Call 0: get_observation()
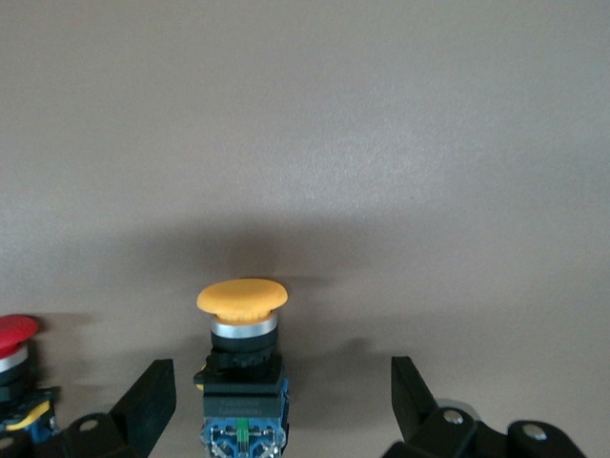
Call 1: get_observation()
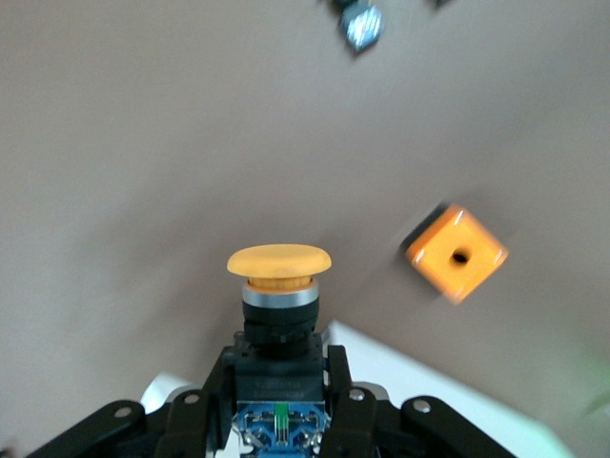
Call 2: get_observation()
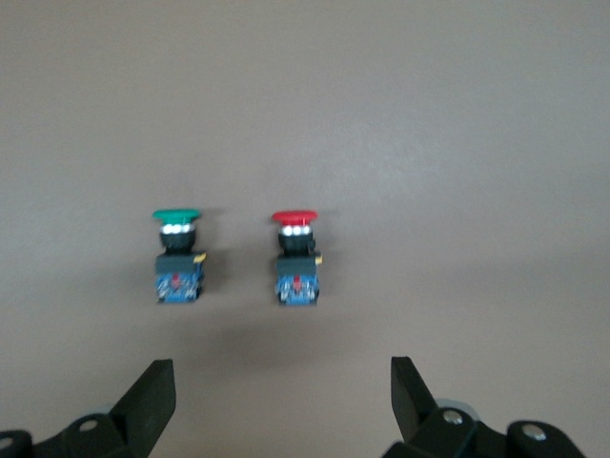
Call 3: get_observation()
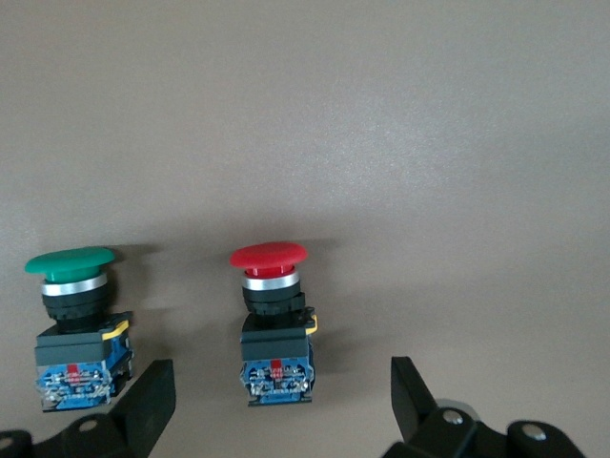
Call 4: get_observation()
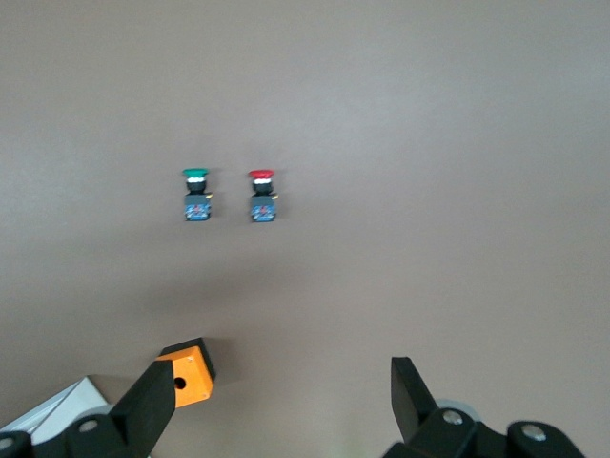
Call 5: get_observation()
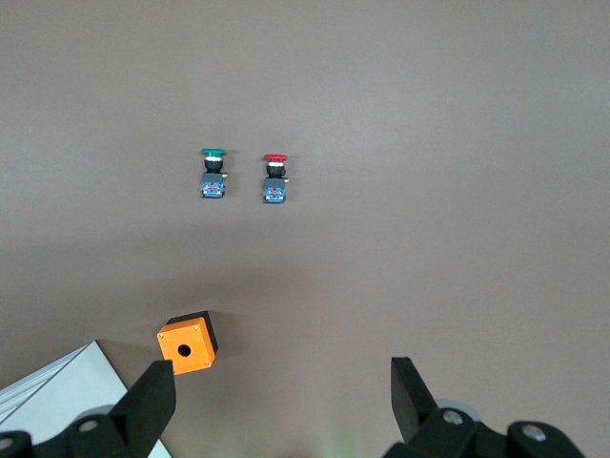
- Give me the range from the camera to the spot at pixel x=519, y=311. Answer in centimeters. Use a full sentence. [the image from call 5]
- The picture puts the spot at pixel x=519, y=311 at a depth of 68.6 centimeters.
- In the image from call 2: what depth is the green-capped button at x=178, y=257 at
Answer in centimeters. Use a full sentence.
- The scene depth at the green-capped button at x=178, y=257 is 30.7 centimeters.
